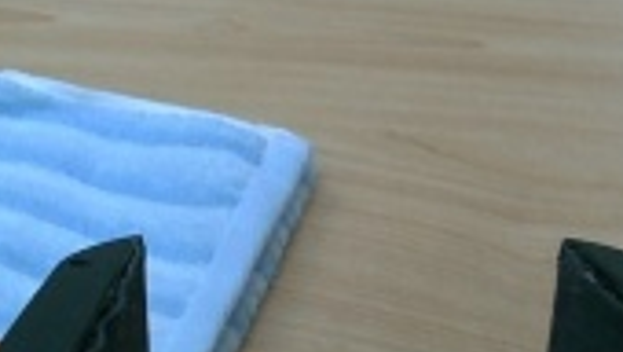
Range to the point at x=335, y=152? Give it in metres.
0.263m

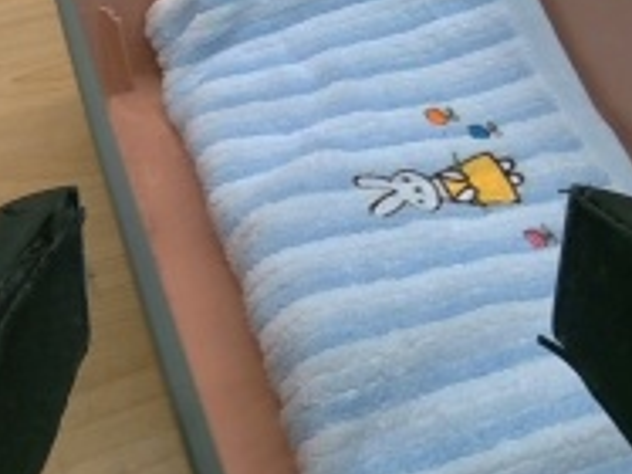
Range to the point at x=25, y=255? Give it in metres.
0.079m

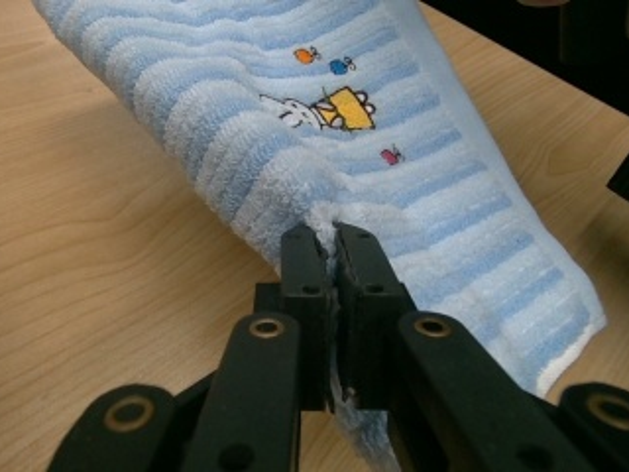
Range to the point at x=305, y=307? Give it in metres.
0.079m

